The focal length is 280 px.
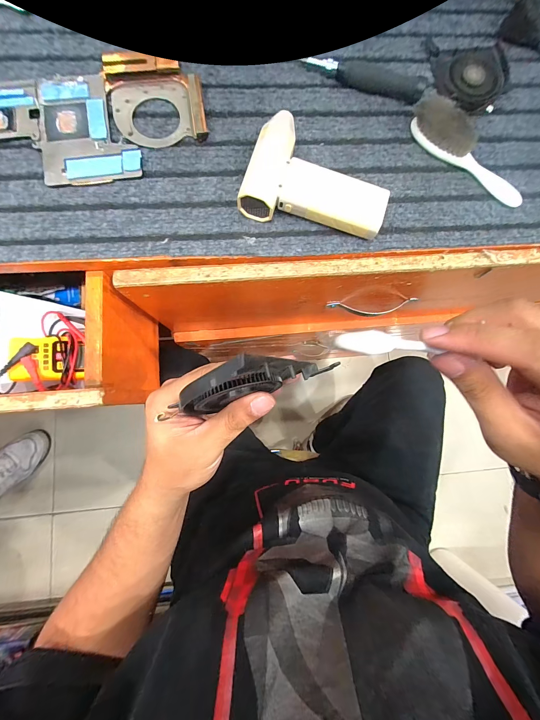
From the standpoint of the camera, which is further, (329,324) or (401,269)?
(329,324)

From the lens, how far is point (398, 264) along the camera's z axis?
11.71 inches

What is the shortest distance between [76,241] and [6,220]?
71 mm

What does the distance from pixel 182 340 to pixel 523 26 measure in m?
0.59

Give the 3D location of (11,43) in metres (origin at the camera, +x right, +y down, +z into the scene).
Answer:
(-0.280, -0.343, 0.305)

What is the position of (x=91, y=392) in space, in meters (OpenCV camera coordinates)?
(-0.167, 0.030, 0.263)

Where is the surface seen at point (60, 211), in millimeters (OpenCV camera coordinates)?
(-211, -149, 283)

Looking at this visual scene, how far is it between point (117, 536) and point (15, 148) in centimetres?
39.5

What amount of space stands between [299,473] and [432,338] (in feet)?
1.20

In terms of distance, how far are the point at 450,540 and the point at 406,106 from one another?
120.4cm

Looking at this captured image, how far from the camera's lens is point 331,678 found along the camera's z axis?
0.18 metres

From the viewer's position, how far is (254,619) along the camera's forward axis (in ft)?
0.65

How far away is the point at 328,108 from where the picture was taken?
1.034ft

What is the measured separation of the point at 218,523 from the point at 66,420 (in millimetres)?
873

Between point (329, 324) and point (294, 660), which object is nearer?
point (294, 660)

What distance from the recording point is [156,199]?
0.29 m

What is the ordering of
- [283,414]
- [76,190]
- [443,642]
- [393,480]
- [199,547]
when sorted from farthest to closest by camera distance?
1. [283,414]
2. [393,480]
3. [199,547]
4. [76,190]
5. [443,642]

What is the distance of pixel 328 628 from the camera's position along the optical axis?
0.22 metres

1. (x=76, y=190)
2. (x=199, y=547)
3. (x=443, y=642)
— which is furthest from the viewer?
(x=199, y=547)

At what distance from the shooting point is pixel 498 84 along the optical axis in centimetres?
31.7

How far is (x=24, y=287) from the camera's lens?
0.41m

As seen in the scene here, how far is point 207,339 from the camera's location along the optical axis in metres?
0.49

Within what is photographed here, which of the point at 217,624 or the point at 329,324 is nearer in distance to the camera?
the point at 217,624
